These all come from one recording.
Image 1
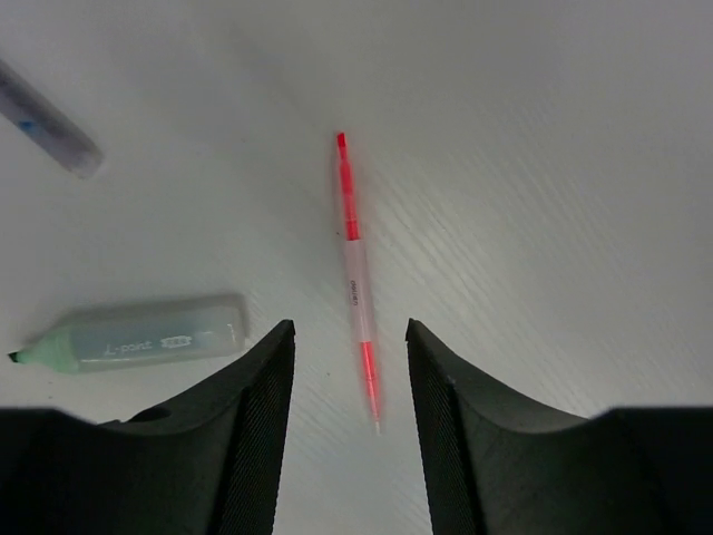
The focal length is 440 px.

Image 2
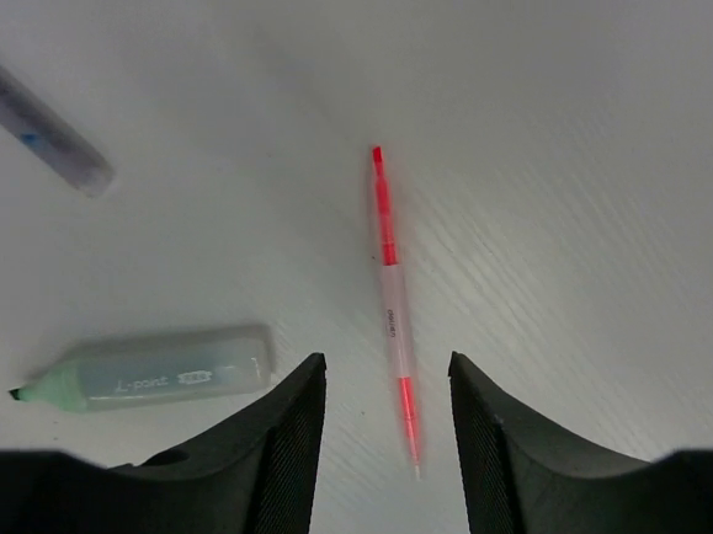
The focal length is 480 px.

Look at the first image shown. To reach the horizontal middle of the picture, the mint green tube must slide right.
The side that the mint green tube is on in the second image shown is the left.
